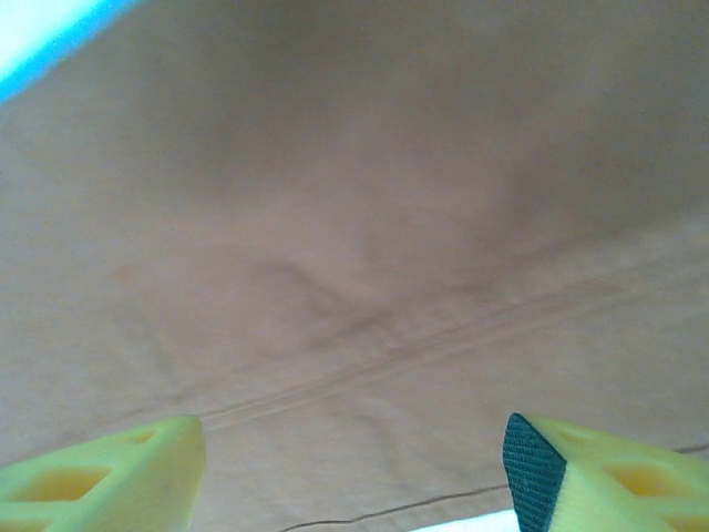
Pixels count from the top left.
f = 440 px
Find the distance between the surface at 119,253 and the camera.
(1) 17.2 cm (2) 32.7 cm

(1)

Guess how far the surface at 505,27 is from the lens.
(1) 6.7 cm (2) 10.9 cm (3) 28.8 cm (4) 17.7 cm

(2)

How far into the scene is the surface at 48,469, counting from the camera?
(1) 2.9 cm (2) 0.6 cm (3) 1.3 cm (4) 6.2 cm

(4)

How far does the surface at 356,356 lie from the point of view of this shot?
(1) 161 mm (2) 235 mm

(1)

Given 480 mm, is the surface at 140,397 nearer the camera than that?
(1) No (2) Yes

(2)

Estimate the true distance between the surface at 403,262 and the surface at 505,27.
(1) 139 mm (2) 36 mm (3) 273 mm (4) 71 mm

(4)

